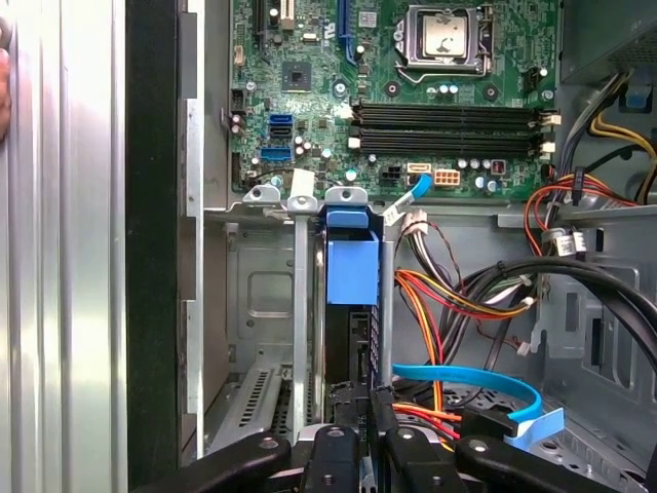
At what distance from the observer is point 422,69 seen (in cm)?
30.5

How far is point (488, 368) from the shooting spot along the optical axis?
0.32 meters

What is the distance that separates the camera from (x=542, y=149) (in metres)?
0.29

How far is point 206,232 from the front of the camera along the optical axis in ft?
0.84

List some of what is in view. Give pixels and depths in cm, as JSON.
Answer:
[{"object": "motherboard", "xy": [309, 92], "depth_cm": 30.5}, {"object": "disk", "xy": [351, 269], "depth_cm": 16.9}]

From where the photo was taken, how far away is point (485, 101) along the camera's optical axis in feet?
1.01

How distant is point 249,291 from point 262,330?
0.03 meters

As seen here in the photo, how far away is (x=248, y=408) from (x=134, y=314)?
11.7 centimetres

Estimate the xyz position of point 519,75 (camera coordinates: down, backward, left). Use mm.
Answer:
(-135, -309, -147)

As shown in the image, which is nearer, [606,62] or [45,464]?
[606,62]

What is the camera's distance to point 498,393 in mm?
316

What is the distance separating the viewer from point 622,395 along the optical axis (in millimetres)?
241

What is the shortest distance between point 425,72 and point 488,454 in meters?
0.28

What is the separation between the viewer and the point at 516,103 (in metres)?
0.31

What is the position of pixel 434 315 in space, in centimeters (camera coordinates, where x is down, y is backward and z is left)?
(4.7, -29.4, -7.7)

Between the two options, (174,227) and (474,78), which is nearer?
(174,227)

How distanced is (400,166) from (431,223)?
5.1 centimetres

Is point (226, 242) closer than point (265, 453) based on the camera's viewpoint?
No
